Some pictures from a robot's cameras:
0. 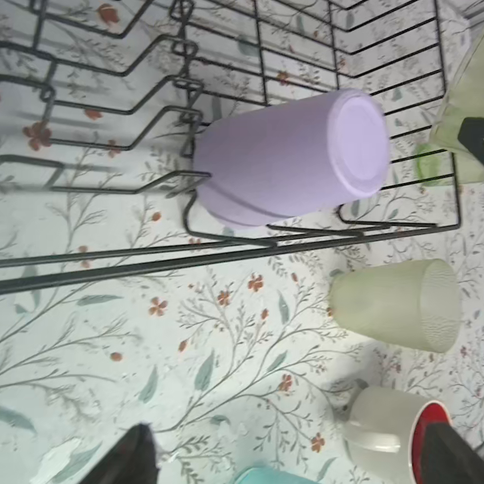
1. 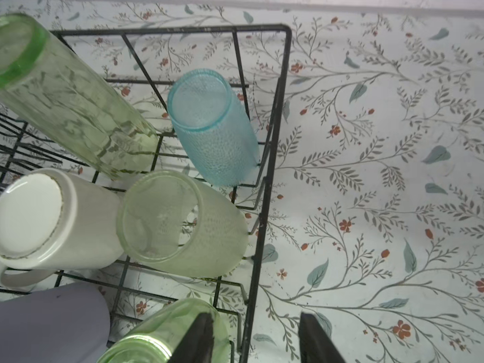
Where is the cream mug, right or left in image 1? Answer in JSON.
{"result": "left"}
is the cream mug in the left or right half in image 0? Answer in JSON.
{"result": "right"}
